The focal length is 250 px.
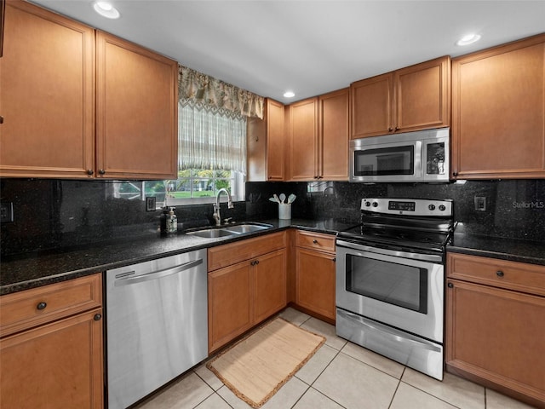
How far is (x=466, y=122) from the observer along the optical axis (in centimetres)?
192

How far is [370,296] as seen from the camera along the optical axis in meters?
2.05

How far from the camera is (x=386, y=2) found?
137cm

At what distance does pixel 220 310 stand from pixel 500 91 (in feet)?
8.45

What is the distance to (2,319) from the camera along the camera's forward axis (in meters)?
1.05

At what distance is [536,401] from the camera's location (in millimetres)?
1516

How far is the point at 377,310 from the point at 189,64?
2.47 metres

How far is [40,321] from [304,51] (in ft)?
7.22

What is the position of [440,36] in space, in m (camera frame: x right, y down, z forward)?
(1.11, -1.11, 1.67)

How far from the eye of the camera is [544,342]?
1472 millimetres

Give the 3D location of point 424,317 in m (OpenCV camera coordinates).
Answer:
(1.07, 0.80, 1.79)

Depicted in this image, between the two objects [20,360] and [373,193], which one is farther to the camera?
[373,193]

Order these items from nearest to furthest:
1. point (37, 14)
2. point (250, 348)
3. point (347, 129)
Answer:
1. point (37, 14)
2. point (250, 348)
3. point (347, 129)

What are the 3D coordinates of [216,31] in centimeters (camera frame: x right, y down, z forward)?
(-35, -110, 161)

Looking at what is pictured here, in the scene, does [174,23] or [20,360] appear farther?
[174,23]

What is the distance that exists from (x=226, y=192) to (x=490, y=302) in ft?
7.28

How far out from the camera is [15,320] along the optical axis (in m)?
1.09

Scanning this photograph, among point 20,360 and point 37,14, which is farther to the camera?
point 37,14

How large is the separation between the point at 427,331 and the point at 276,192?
2.14 meters

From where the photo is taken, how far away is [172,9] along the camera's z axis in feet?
4.64

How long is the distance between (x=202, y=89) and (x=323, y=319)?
2.43 metres

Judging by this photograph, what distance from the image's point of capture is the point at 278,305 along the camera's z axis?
8.28 ft

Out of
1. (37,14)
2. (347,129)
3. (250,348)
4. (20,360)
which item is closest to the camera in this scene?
(20,360)
